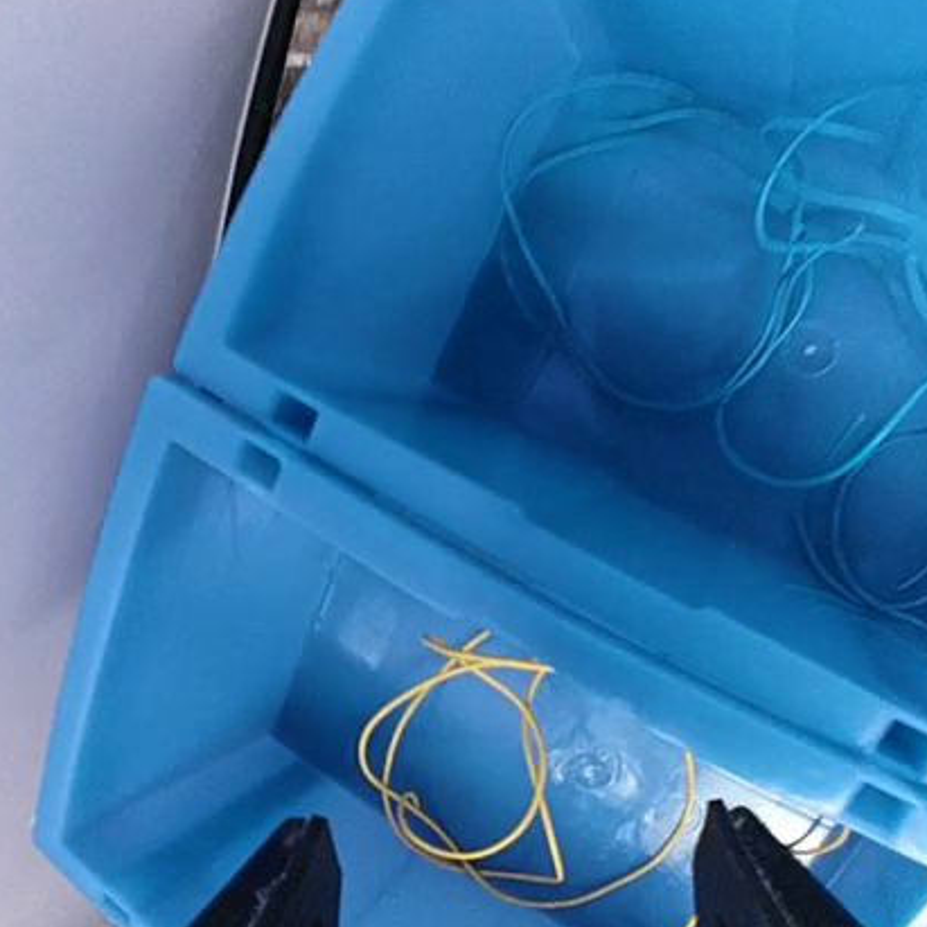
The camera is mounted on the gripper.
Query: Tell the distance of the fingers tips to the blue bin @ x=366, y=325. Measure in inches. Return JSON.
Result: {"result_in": 6.0}
